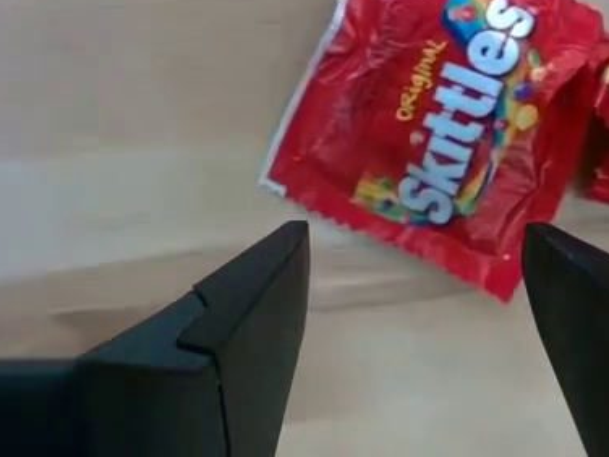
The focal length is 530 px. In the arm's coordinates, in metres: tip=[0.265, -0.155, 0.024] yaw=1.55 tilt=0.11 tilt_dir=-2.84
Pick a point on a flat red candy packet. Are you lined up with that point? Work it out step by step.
Flat red candy packet: at (433, 117)
Spot straight below the gripper: (426, 210)
Offset right in the image: about 0.001 m
Offset up in the image: about 0.024 m
Image right, in the arm's axes = (cos(yaw), sin(yaw)) = (cos(1.55), sin(1.55)) = (0.021, 1.000)
Image up, in the arm's axes = (-sin(yaw), cos(yaw)) = (-1.000, 0.021)
Move = offset right * image right + offset up * image up = 0.001 * (0.021, 1.000) + 0.024 * (-1.000, 0.021) = (-0.024, 0.002) m
Target = tip + move = (0.265, -0.155) + (-0.024, 0.002) = (0.241, -0.153) m
Distance to move = sqrt((-0.024)^2 + 0.002^2) = 0.024 m
Lined up (within 0.02 m)? 0.024 >= 0.02, so no
